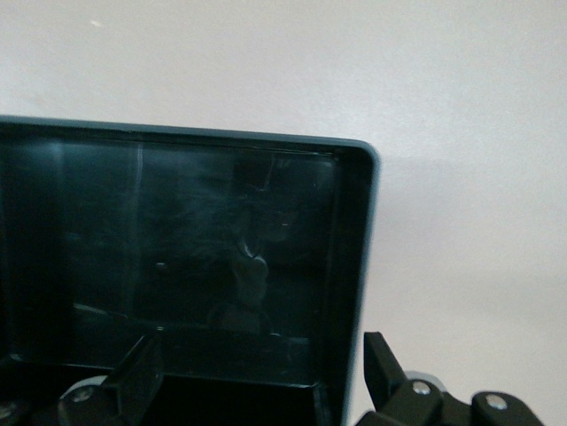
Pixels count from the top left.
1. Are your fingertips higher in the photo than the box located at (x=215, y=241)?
No.
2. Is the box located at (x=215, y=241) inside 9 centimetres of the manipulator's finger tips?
No.
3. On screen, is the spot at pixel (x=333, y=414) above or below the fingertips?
Below.
